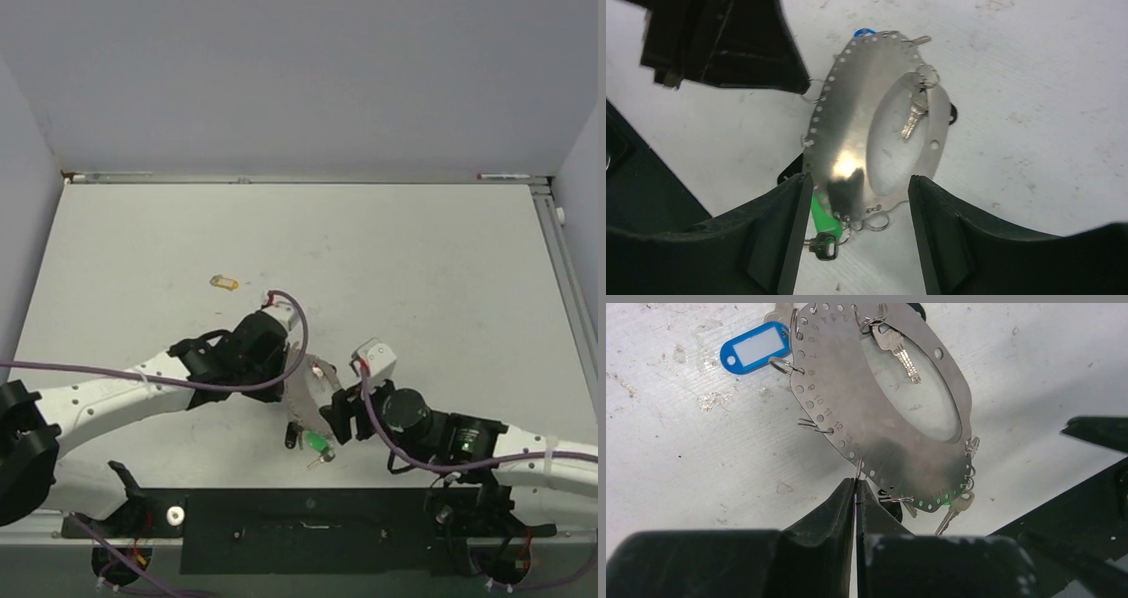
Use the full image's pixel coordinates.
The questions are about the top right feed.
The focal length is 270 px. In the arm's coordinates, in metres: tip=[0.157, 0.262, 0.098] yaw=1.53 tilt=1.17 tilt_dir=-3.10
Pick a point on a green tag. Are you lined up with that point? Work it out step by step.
Green tag: at (822, 212)
Going straight down, the gripper lands at: (879, 197)
Offset right in the image: about -0.050 m
Offset up in the image: about -0.013 m
Image right, in the arm's axes = (cos(yaw), sin(yaw)) = (cos(1.53), sin(1.53)) = (0.041, 0.999)
Image up, in the arm's axes = (-sin(yaw), cos(yaw)) = (-0.999, 0.041)
Move = offset right * image right + offset up * image up = -0.050 * (0.041, 0.999) + (-0.013) * (-0.999, 0.041) = (0.011, -0.050) m
Goal = tip + move = (0.157, 0.262) + (0.011, -0.050) = (0.168, 0.212) m
Length of the move = sqrt(0.011^2 + (-0.050)^2) = 0.051 m
Lined up (within 0.02 m)? 0.051 >= 0.02, so no
